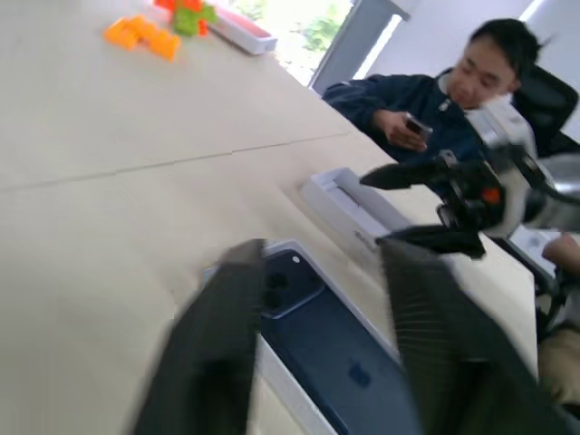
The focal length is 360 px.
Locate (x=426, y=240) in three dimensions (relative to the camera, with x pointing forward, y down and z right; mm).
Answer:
(303, 19, 117)

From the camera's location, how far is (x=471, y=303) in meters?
0.077

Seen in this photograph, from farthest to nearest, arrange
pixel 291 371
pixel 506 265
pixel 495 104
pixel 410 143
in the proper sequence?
pixel 410 143, pixel 506 265, pixel 495 104, pixel 291 371

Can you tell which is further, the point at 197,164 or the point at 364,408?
the point at 197,164

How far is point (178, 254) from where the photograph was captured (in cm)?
25.3

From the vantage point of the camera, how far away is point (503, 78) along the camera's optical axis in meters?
0.903

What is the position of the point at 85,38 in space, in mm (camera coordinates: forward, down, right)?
(413, -212, -239)

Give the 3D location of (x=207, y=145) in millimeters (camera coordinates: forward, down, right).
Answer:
(375, -77, -86)

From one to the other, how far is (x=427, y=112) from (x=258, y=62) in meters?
0.579

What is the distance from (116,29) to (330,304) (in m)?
0.420

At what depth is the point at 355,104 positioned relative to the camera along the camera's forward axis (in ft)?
3.268

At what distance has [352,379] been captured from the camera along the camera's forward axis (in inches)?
9.02

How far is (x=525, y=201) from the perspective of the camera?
303 millimetres

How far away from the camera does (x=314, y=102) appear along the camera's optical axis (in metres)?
0.670

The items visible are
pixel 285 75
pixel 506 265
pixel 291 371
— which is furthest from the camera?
pixel 285 75

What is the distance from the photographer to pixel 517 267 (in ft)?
1.850

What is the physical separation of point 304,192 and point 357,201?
8.1 centimetres

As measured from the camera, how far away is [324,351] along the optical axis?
23.5cm

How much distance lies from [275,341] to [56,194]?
0.177m

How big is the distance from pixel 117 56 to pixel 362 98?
2.411 feet

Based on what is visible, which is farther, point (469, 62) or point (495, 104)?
point (469, 62)

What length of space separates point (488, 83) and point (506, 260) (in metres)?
0.574

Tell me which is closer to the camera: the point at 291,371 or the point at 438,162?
the point at 291,371
